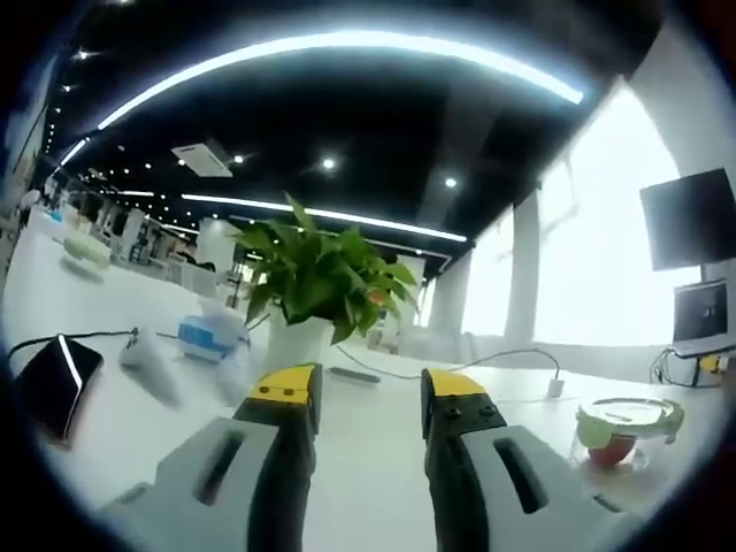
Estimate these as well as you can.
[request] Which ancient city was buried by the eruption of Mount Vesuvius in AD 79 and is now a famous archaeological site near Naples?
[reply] Pompeii
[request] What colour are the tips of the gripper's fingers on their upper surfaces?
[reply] The upper surfaces of the fingertips are yellow.
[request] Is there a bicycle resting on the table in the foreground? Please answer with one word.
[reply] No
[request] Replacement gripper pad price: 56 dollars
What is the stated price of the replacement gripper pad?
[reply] The stated price of the replacement gripper pad is 56 dollars.
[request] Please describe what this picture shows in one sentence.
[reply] A wide-angle view shows a two-fingered gripper over a white table that holds a leafy plant, a clear container and several other items in a large room with bright windows.
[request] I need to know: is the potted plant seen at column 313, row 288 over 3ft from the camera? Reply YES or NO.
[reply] NO
